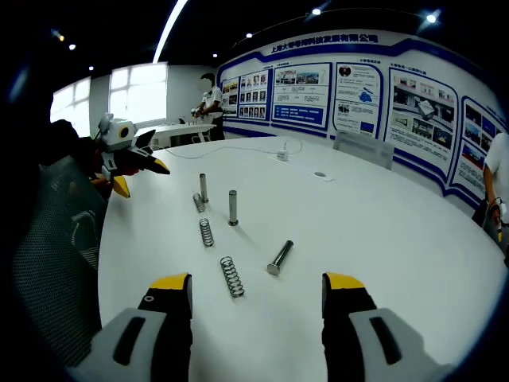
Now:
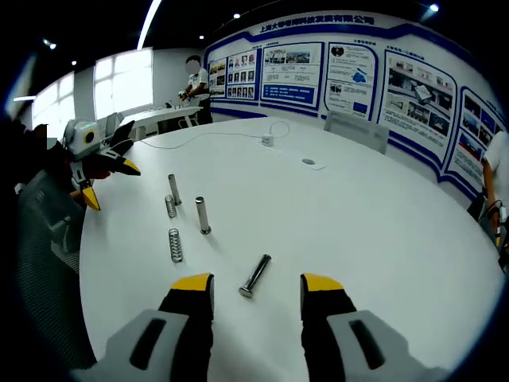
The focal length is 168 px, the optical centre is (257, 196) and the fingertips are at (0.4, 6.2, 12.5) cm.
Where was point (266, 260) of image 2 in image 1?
[290, 245]
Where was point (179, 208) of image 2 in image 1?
[206, 205]
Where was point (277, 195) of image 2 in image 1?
[294, 199]
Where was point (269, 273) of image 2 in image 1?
[292, 256]
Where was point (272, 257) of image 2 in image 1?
[294, 243]
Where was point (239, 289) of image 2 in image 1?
[268, 266]
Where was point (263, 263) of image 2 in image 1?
[287, 246]
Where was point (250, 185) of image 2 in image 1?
[270, 191]
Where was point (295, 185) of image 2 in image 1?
[309, 192]
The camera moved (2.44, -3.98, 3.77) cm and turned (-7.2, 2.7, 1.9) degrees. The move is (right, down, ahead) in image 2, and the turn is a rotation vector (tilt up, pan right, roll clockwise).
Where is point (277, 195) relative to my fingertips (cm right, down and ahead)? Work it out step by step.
Same point in image 1: (294, 199)
Lens distortion: small
Without the rotation = (294, 199) rotated by (7.2, -2.7, -1.9) degrees = (286, 177)
Disparity in y = 177 - 195 = -18 px
Pixels from centre = 177 - 196 = -19 px
Depth = (focal length * move down - pixels from centre * move ahead) / disparity = (168 * (-3.98) - (-19) * 3.77) / (-18) = (-668.64 - (-71.63)) / (-18) = -597.01 / (-18) = 33.2 cm
Right of the camera = (x - centre x) * depth / focal length = (277 - 257) * 33.2 / 168 = 4.0 cm
Down from the camera = (y - centre y) * depth / focal length = (195 - 196) * 33.2 / 168 = -0.2 cm
Offset = (right, down, depth) - fingertips = (4.0, -0.2, 33.2) - (0.4, 6.2, 12.5) = (3.6, -6.4, 20.7) cm
Between the fingers? no
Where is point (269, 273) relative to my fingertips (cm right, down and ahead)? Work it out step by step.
Same point in image 1: (292, 256)
Lens distortion: small
Without the rotation = (292, 256) rotated by (7.2, -2.7, -1.9) degrees = (284, 232)
Disparity in y = 232 - 273 = -41 px
Pixels from centre = 232 - 196 = 36 px
Depth = (focal length * move down - pixels from centre * move ahead) / disparity = (168 * (-3.98) - 36 * 3.77) / (-41) = (-668.64 - 135.72) / (-41) = -804.36 / (-41) = 19.6 cm
Right of the camera ~ 1.5 cm
Down from the camera ~ 9.7 cm
Offset = (right, down, depth) - fingertips = (1.5, 9.7, 19.6) - (0.4, 6.2, 12.5) = (1.1, 3.5, 7.1) cm
Between the fingers? no
